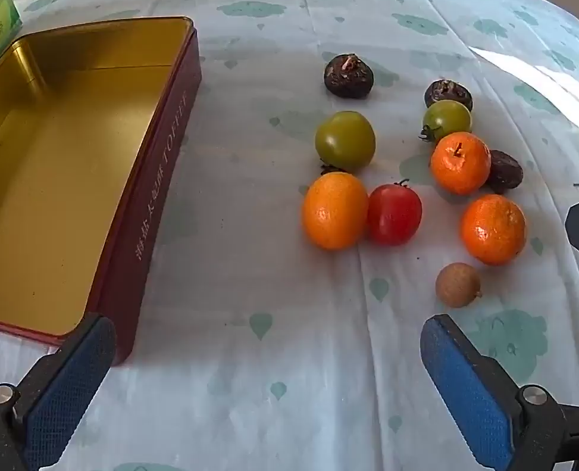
camera range to the tabletop at column 266, row 402 ... 6.3 inches
camera range to the empty toffee tin at column 40, row 175 ... 8.2 inches
camera range to the spot at pixel column 109, row 287 ... 5.3 inches
camera range to the spot at pixel column 153, row 125 ... 6.8 inches
camera range to the spot at pixel column 357, row 91 ... 10.1 inches
camera range to the spot at pixel column 52, row 73 ... 9.9 inches
range to the spot at pixel column 570, row 319 ... 7.3 inches
